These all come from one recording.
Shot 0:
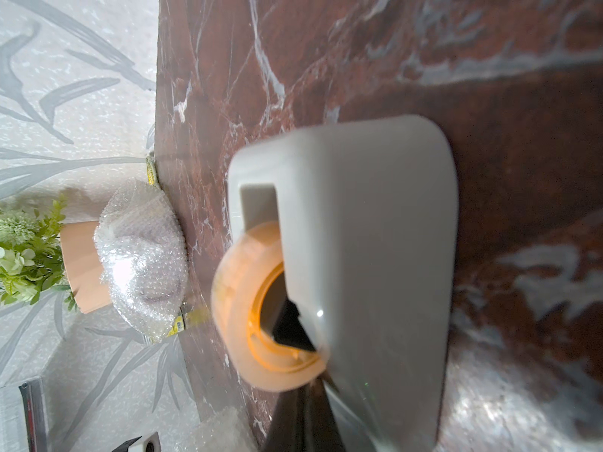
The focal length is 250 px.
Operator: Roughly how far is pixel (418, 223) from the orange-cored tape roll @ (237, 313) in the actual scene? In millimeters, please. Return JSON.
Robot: {"result_mm": 51}
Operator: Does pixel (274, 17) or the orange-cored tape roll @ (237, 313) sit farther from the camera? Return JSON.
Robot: {"result": "pixel (274, 17)"}
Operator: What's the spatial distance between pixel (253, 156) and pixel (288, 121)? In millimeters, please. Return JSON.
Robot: {"result_mm": 72}
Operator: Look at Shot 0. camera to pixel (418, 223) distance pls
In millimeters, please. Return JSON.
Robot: {"result_mm": 66}
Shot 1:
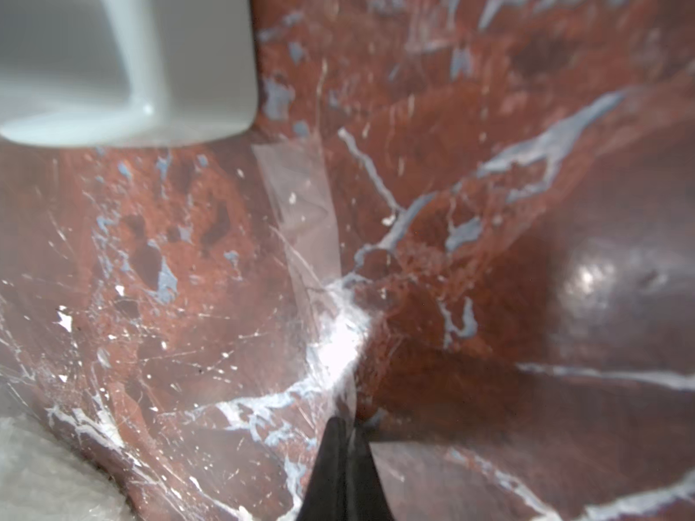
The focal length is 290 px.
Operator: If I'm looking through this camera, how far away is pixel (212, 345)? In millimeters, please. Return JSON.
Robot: {"result_mm": 103}
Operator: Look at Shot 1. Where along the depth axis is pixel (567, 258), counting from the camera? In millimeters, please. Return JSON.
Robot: {"result_mm": 58}
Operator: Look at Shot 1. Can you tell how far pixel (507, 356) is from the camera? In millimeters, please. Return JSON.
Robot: {"result_mm": 70}
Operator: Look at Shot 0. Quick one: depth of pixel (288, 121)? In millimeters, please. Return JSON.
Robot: {"result_mm": 133}
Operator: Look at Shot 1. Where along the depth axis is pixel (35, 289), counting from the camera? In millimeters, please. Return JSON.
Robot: {"result_mm": 128}
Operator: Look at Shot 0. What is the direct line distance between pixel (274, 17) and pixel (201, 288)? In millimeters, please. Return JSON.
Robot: {"result_mm": 346}
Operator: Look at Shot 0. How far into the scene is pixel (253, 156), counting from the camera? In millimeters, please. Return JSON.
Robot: {"result_mm": 70}
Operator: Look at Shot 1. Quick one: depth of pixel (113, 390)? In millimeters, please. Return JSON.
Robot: {"result_mm": 142}
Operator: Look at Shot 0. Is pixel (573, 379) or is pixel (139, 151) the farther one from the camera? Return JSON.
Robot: {"result": "pixel (139, 151)"}
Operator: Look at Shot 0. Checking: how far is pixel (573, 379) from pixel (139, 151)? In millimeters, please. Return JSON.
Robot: {"result_mm": 649}
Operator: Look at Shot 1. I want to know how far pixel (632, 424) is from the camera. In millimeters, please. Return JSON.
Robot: {"result_mm": 67}
